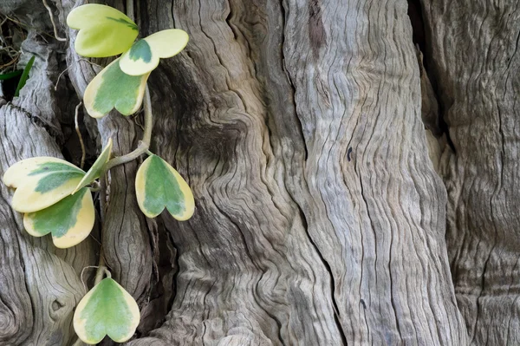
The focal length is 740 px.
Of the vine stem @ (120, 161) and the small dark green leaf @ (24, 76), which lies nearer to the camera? vine stem
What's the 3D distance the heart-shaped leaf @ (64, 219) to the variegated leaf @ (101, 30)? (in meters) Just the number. 0.152
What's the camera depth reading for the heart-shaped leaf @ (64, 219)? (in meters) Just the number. 0.588
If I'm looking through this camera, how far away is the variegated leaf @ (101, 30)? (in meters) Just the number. 0.588
